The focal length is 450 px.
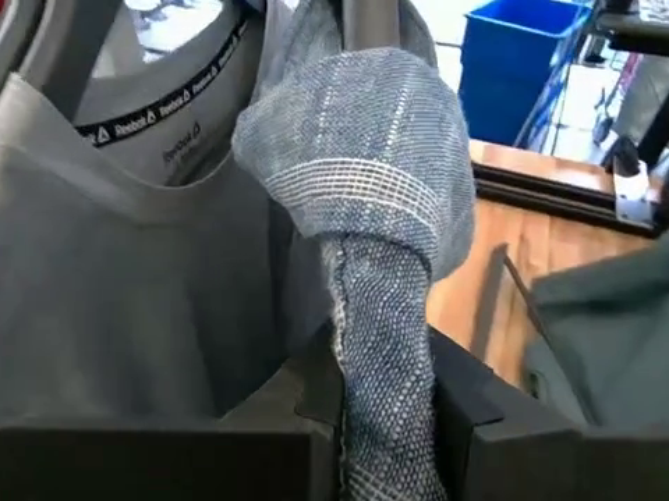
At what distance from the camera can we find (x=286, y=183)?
3.68 inches

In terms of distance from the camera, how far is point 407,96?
9.5 centimetres

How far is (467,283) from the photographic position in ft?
2.102

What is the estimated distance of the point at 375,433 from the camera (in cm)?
7.1

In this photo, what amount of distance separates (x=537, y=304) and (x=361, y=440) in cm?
57.7

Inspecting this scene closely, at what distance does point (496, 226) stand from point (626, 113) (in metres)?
1.862

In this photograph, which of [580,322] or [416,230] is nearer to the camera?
[416,230]

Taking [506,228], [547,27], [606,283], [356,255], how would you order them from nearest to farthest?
[356,255] → [606,283] → [506,228] → [547,27]

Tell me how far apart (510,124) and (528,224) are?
1619mm

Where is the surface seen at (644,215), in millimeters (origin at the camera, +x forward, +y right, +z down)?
(707, 487, -56)

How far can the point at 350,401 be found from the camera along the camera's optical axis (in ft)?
0.242

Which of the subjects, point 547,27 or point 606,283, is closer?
point 606,283

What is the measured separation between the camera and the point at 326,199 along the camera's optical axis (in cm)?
8.7

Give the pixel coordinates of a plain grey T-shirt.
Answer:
(89, 265)

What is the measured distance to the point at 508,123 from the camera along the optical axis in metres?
2.154

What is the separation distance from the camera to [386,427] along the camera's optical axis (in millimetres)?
71

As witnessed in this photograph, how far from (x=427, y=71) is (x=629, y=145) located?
885 mm

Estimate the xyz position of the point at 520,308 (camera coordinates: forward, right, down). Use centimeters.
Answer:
(61.3, 25.3, 7.9)
